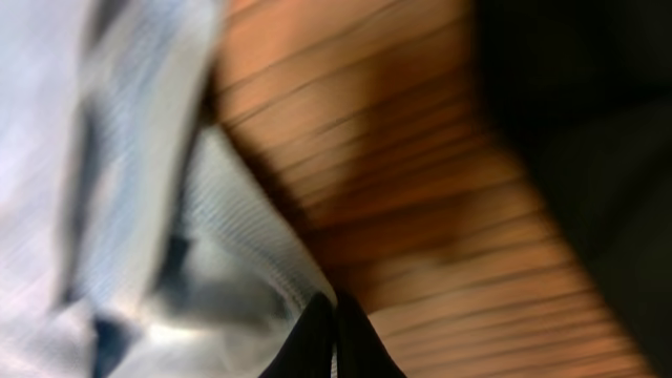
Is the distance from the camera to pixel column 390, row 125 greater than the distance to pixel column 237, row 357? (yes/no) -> No.
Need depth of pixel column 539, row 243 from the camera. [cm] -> It's about 8.7 centimetres away.
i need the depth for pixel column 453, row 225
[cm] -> 8.7 centimetres from the camera.
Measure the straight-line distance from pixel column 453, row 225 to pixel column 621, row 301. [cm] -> Around 4.8 centimetres.
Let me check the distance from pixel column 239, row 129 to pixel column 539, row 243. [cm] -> I get 8.1 centimetres.
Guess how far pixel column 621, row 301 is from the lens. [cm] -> Its depth is about 8.7 centimetres.
